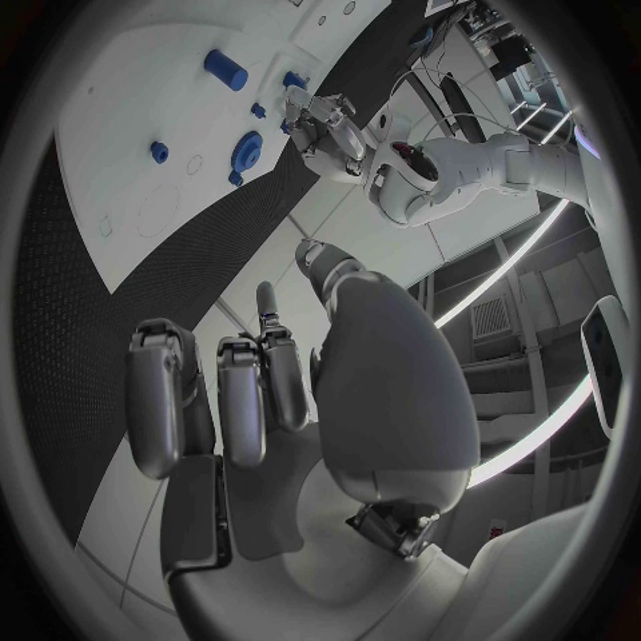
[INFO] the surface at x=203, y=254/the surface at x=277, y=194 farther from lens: surface at x=277, y=194
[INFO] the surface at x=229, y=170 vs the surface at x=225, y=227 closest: surface at x=229, y=170
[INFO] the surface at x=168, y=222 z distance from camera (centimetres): 18.7
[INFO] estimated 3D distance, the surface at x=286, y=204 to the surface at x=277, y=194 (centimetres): 30.4
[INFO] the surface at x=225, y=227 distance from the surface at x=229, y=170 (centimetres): 18.9
